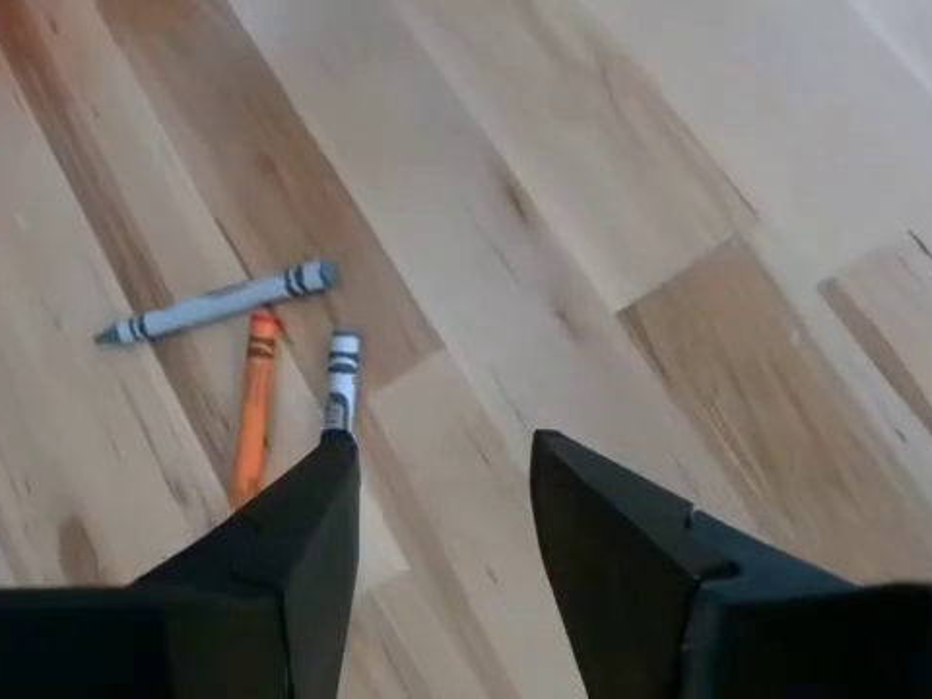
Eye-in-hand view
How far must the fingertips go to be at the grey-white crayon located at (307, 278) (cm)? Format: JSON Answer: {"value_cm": 10.0}
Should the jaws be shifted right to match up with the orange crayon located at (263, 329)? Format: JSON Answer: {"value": false}
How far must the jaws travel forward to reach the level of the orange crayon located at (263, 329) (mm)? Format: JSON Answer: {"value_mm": 92}
